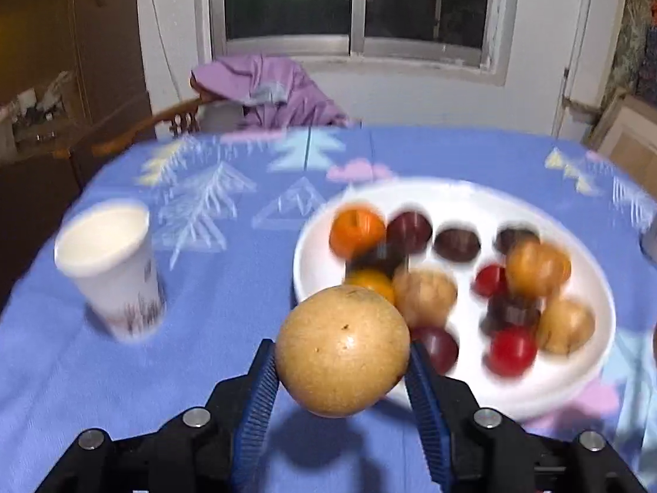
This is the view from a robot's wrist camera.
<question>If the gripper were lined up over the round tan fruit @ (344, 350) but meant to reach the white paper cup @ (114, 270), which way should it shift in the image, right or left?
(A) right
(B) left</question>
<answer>B</answer>
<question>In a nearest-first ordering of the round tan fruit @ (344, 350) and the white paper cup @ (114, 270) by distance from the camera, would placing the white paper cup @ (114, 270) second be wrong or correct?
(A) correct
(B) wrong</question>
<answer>A</answer>
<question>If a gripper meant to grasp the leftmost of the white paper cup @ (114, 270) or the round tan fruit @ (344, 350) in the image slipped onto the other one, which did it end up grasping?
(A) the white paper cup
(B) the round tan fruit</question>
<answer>B</answer>
